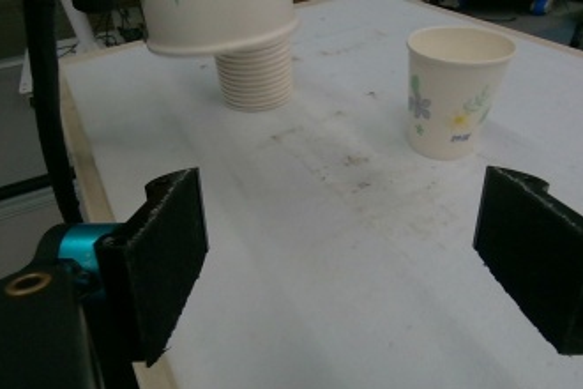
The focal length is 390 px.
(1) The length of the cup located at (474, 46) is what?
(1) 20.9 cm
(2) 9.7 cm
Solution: 2
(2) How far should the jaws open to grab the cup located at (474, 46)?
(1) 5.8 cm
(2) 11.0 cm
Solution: 1
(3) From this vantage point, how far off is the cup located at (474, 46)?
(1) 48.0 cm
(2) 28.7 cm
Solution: 2
